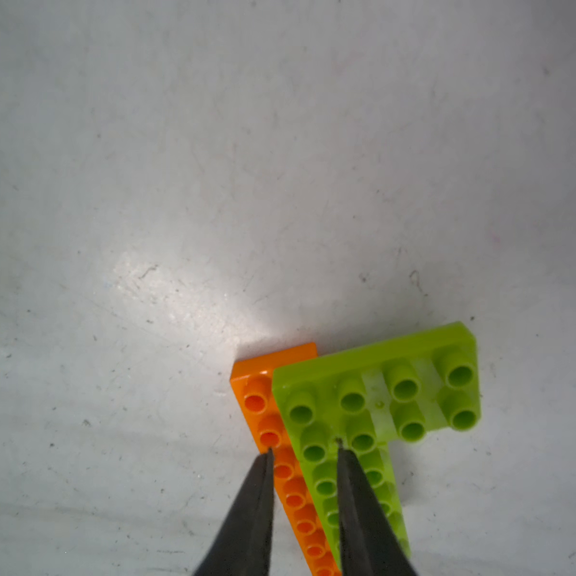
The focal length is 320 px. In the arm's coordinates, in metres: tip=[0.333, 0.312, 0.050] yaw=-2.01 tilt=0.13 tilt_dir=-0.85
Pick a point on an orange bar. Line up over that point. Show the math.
Orange bar: at (289, 479)
Where the gripper would land: (308, 448)
Gap right in the picture ≈ -0.007 m
Gap up in the picture ≈ -0.023 m
Picture right, in the arm's axes = (cos(yaw), sin(yaw)) = (cos(-2.01), sin(-2.01)) = (-0.425, -0.905)
Picture up, in the arm's axes = (-sin(yaw), cos(yaw)) = (0.905, -0.425)
Move = gap right · picture right + gap up · picture up = -0.007 · (-0.425, -0.905) + (-0.023) · (0.905, -0.425) = (-0.018, 0.016) m
Target = tip + move = (0.333, 0.312) + (-0.018, 0.016) = (0.315, 0.328) m
Distance to move = √((-0.018)² + 0.016²) = 0.024 m
Lined up to begin with (within 0.02 m)? 0.024 ≥ 0.02, so no
